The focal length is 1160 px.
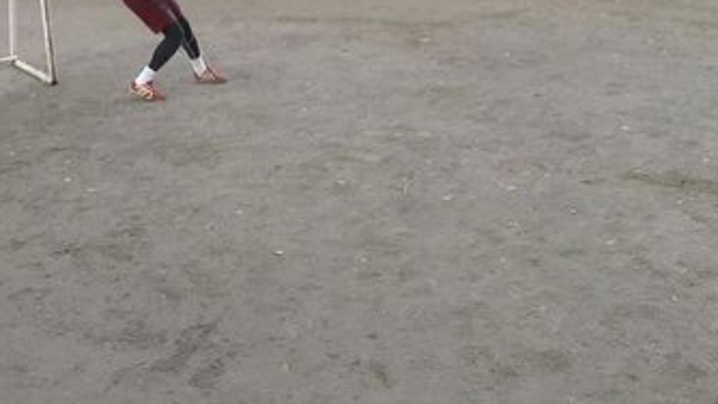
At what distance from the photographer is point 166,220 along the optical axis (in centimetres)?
669

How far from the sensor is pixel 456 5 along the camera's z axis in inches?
530

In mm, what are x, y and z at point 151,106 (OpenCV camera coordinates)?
(-1680, -774, 9348)

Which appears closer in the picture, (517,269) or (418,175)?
(517,269)

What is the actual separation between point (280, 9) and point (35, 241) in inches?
309

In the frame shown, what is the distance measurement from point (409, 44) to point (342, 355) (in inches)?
268

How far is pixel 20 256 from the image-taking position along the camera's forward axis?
6.22 meters

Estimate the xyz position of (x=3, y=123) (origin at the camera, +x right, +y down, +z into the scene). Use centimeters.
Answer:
(-282, -62, 910)

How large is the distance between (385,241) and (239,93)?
12.4 ft

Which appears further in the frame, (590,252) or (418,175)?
(418,175)

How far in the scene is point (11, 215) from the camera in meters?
6.88

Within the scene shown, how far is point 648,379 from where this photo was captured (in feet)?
15.3

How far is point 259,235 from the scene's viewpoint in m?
6.37

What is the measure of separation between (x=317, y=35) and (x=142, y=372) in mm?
7614

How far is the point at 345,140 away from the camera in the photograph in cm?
808

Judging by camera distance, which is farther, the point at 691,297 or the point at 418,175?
the point at 418,175

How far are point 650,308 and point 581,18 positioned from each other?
7.53 m

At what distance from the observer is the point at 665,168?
23.8 ft

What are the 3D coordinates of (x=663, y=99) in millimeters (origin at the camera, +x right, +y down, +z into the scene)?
(2297, -773, 8930)

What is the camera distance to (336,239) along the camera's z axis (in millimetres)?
6246

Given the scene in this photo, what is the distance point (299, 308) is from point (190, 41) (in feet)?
15.3
